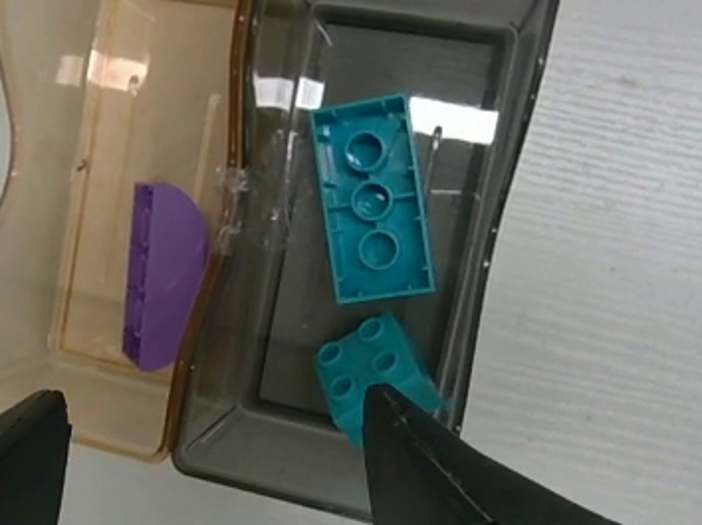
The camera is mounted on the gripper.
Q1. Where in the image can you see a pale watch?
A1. not in the image

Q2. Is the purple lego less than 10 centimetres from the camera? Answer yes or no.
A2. no

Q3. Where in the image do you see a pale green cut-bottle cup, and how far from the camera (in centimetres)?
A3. not visible

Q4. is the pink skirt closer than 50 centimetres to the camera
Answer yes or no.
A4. not in frame

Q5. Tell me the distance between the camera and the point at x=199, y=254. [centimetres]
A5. 25.8

